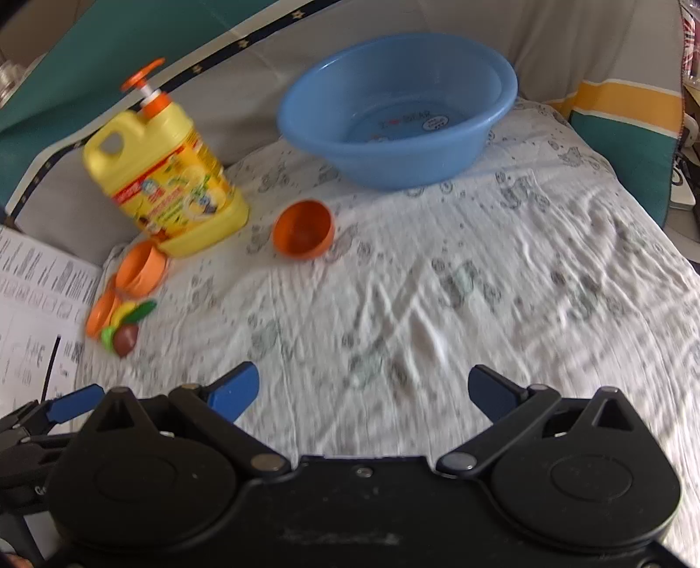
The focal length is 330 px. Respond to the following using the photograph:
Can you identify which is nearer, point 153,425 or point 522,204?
point 153,425

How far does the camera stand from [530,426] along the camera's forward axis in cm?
6.6

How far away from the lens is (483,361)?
229 mm

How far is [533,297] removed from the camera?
241mm

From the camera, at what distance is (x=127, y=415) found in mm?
66

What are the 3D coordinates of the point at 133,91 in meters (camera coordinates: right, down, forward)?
(-0.385, -0.331, 0.368)

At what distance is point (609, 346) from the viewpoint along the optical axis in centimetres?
19.7

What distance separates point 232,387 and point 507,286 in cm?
22.7

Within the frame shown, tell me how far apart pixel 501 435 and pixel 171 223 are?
434 millimetres

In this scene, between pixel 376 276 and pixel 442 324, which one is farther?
pixel 376 276

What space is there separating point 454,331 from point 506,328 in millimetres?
42

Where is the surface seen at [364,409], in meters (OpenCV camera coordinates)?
(0.001, 0.093, 0.241)

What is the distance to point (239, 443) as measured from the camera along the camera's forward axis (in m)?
0.061

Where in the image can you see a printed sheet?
(31,306)

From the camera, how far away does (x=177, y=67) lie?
1.168 ft

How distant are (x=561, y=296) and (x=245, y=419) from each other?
295 millimetres

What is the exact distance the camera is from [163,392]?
1.010ft

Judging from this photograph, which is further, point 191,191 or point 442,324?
point 191,191
